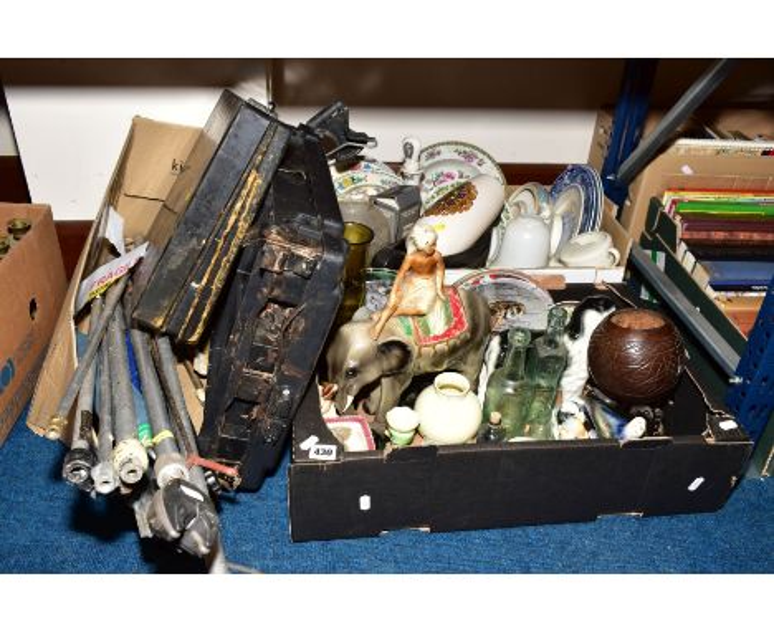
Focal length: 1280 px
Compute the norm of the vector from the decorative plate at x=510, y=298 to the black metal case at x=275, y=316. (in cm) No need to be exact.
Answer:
43 cm
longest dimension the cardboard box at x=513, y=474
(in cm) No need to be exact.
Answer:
59 cm
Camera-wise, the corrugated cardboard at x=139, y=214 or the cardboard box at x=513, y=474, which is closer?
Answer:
the cardboard box
